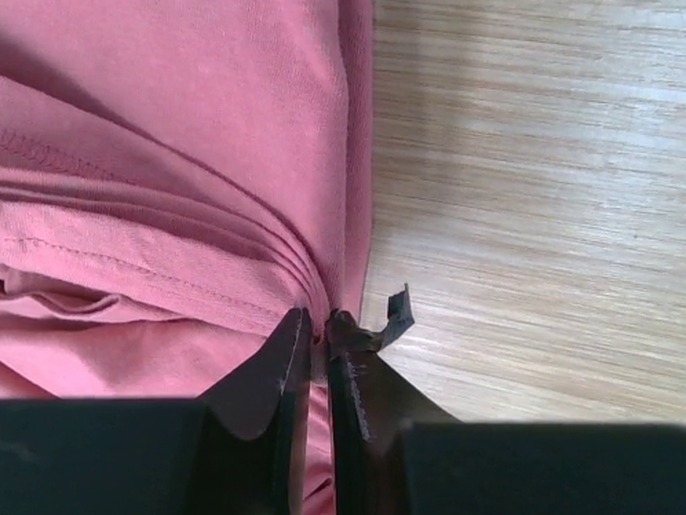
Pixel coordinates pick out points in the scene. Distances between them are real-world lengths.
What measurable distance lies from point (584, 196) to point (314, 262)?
8.0cm

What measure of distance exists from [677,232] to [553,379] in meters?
0.065

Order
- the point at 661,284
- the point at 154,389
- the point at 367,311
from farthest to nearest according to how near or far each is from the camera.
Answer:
1. the point at 154,389
2. the point at 367,311
3. the point at 661,284

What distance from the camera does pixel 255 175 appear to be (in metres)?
0.165

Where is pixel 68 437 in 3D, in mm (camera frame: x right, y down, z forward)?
(-17, 11, 32)

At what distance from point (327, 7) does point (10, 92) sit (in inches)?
4.46

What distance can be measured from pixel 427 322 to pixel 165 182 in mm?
98

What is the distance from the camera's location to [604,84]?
0.127 metres

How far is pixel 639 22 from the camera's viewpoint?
118 millimetres

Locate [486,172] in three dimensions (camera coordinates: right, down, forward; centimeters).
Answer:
(3.9, -2.3, 14.7)

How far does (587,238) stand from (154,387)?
16.7 cm

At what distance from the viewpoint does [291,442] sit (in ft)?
0.288

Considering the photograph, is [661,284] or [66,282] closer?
[661,284]

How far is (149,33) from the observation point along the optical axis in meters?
0.149

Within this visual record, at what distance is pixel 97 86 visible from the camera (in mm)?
164

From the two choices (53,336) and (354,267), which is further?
(53,336)

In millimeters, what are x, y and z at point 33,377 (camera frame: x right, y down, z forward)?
(-140, 55, 239)

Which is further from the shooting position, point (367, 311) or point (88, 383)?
point (88, 383)

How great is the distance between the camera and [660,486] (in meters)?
0.032

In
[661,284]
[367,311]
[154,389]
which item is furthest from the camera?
[154,389]

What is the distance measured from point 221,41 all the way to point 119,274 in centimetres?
9.2

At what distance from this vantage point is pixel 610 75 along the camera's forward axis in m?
0.125

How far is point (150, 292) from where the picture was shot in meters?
0.192
